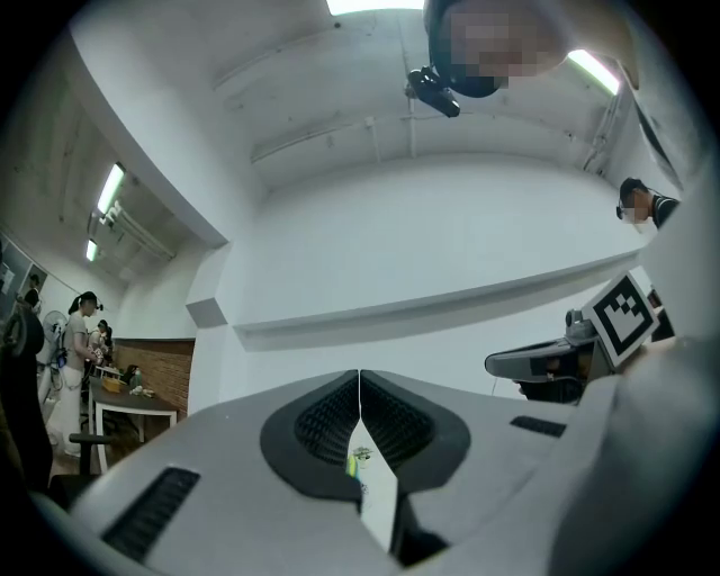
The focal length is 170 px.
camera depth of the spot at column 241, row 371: 96.0 centimetres.
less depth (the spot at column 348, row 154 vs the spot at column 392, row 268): The spot at column 392, row 268.
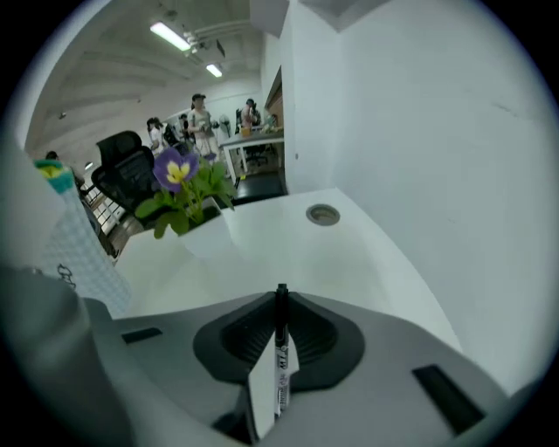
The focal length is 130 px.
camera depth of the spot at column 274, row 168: 284.1 centimetres.
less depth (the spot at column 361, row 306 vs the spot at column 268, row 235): The spot at column 361, row 306.
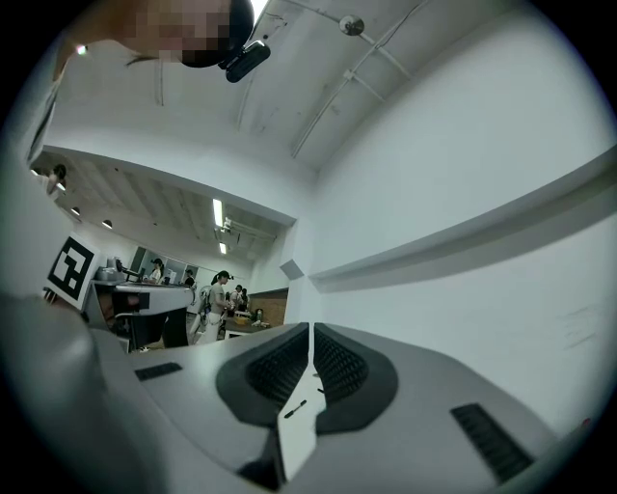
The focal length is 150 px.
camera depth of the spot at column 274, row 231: 407.9 centimetres.
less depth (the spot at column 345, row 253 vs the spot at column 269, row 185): The spot at column 345, row 253.
